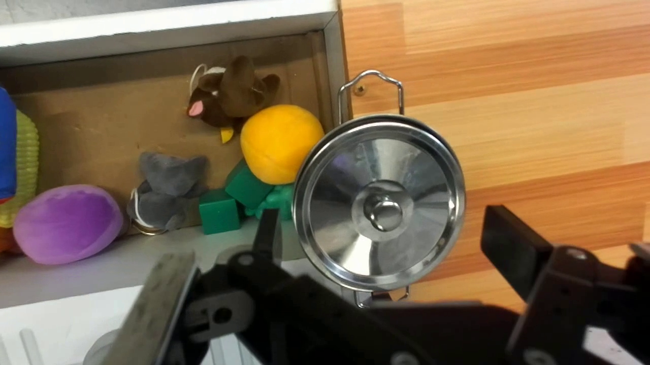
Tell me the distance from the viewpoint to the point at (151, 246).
12.4 inches.
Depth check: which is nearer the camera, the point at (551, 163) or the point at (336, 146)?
The point at (336, 146).
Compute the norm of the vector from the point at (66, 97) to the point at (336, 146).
9.6 inches.
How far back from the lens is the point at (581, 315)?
3.3 inches.
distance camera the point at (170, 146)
12.7 inches.
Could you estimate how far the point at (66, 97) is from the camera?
12.0 inches.
